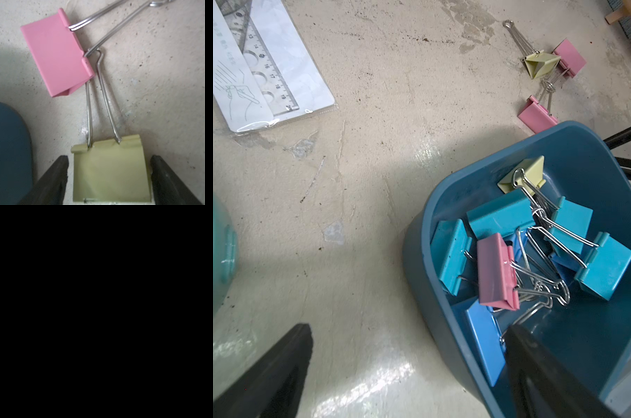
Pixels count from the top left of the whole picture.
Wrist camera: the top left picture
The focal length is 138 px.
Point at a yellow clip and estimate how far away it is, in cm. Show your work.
Pixel: (111, 175)
Edges: (73, 171), (148, 168)
Span in pixels = √((148 − 73)² + (171 − 168)²) = 75 px
Physical span ≈ 5.0 cm
Depth = focal length × physical span / span in pixels = 138 × 5.0 / 75 = 9.2 cm
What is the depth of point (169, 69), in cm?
9.2
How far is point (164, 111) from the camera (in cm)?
9.4
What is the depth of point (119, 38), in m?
0.100
